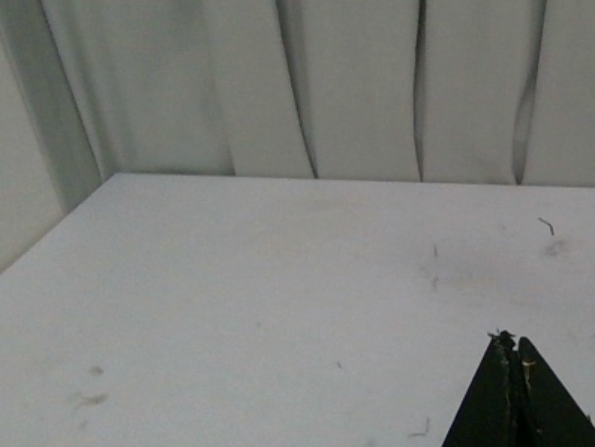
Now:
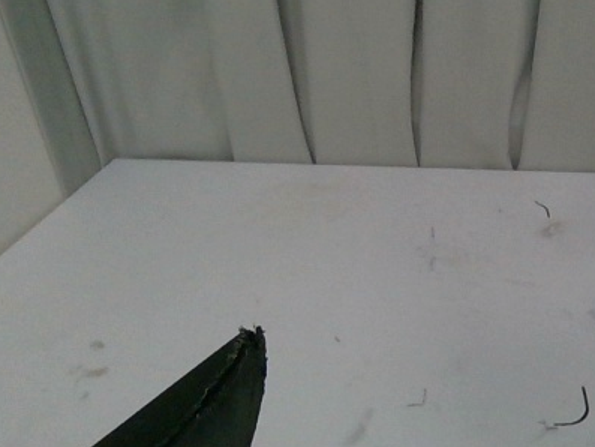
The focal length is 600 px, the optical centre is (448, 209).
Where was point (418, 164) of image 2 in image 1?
[421, 179]
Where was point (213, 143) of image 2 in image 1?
[214, 157]
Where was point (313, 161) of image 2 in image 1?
[315, 175]
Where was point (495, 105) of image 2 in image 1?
[499, 120]
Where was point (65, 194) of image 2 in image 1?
[65, 211]
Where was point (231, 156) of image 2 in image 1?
[232, 171]
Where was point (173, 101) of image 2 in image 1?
[173, 115]
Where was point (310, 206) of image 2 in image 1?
[312, 222]
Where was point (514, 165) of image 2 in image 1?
[518, 180]
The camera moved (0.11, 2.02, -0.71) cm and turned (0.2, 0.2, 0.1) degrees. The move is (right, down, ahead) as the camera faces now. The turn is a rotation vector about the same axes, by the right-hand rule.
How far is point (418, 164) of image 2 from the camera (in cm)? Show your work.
In image 1: (421, 179)
Lens distortion: small
Corrected for the turn = (421, 179) rotated by (-0.2, -0.2, -0.1) degrees = (419, 181)
Parallax in y = 181 - 164 = 17 px
Pixels from centre = 181 - 209 = -28 px
Depth = (focal length * move down - pixels from centre * move ahead) / parallax = (600 * 2.02 - (-28) * (-0.71)) / 17 = (1212 - 19.88) / 17 = 1192.12 / 17 = 70.1 cm
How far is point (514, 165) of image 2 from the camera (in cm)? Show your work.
In image 1: (518, 180)
Lens distortion: small
Corrected for the turn = (518, 180) rotated by (-0.2, -0.2, -0.1) degrees = (516, 182)
Parallax in y = 182 - 165 = 17 px
Pixels from centre = 182 - 209 = -27 px
Depth = (focal length * move down - pixels from centre * move ahead) / parallax = (600 * 2.02 - (-27) * (-0.71)) / 17 = (1212 - 19.17) / 17 = 1192.83 / 17 = 70.2 cm
